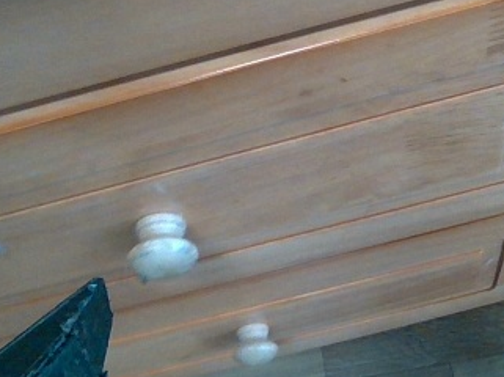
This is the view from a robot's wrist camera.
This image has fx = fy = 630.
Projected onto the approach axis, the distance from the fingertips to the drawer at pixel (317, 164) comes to eleven centimetres.
